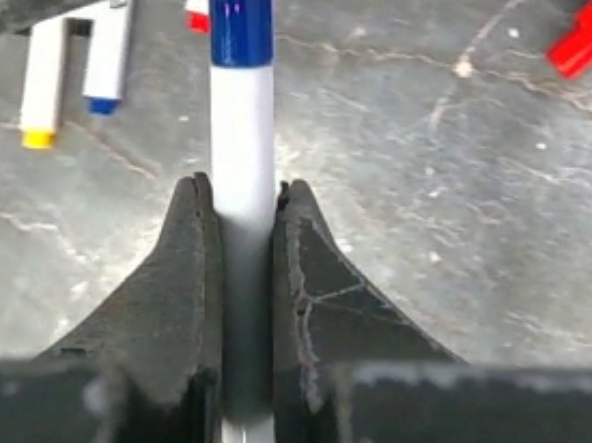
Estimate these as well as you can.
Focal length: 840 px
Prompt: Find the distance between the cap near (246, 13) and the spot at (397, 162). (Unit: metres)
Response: 0.119

